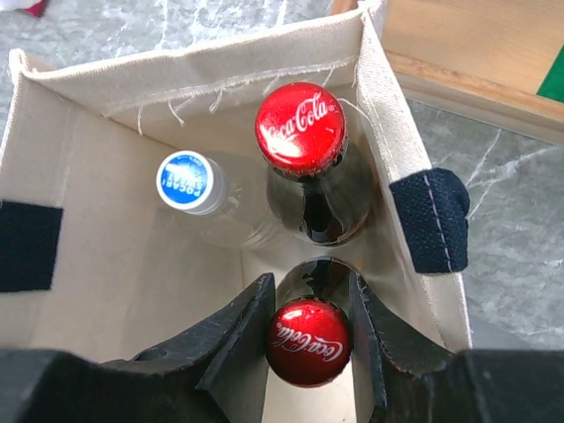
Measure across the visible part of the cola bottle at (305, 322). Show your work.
True size ~ 1.9 cm
Edges: (271, 322), (348, 322)
Size in the image = 348 - 271 = 77 px
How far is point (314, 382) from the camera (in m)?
0.115
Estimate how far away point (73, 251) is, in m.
0.184
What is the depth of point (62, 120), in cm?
16.6
